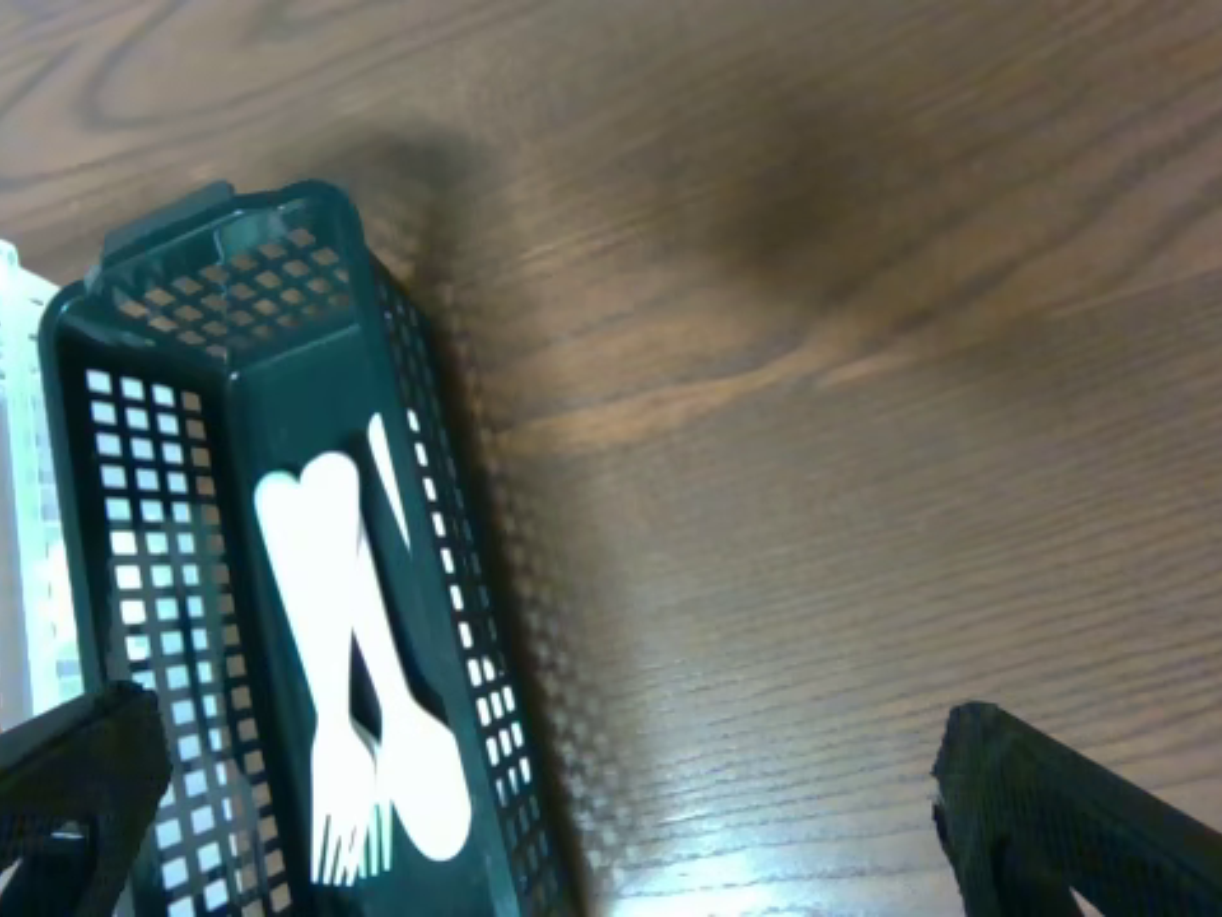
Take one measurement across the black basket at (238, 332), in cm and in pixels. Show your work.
Actual span ≈ 13.6 cm
Opposite edges: (76, 614), (479, 527)
Apparent span = √((479 − 76)² + (614 − 527)²) = 412 px
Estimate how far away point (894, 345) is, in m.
0.286
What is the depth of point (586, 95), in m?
0.332
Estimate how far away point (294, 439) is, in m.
0.343
